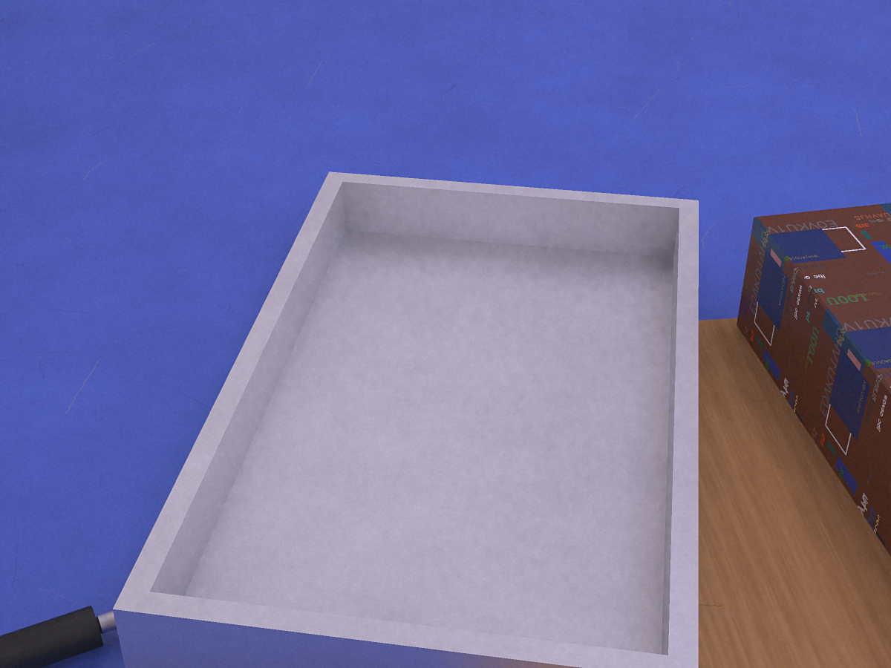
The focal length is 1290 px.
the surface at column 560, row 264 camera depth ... 21 inches
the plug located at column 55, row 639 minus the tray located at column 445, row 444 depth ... -3 inches
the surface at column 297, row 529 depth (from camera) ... 16 inches
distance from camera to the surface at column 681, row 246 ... 20 inches
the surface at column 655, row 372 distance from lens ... 19 inches
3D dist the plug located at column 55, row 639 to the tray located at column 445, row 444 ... 6 inches
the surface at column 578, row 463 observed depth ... 17 inches
